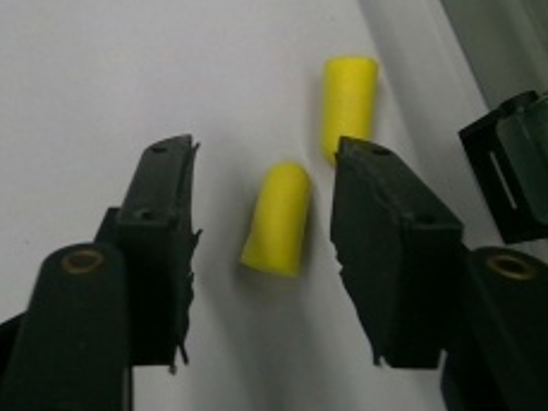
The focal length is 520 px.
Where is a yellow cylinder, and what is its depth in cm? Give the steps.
Location: (352, 72)
Edges: (324, 109), (372, 112)
Size in pixels = √((372 − 324)² + (112 − 109)²) = 48 px
Physical size ≈ 1.1 cm
Depth = focal length × physical size ÷ size in pixels = 520 × 1.1 ÷ 48 = 11.9 cm
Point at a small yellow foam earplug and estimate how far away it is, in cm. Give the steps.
Location: (271, 254)
Edges: (267, 272), (295, 163)
Size in pixels = √((295 − 267)² + (272 − 163)²) = 113 px
Physical size ≈ 2.4 cm
Depth = focal length × physical size ÷ size in pixels = 520 × 2.4 ÷ 113 = 11.0 cm
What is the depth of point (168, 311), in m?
0.070
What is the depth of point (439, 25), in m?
0.131
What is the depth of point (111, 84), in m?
0.131
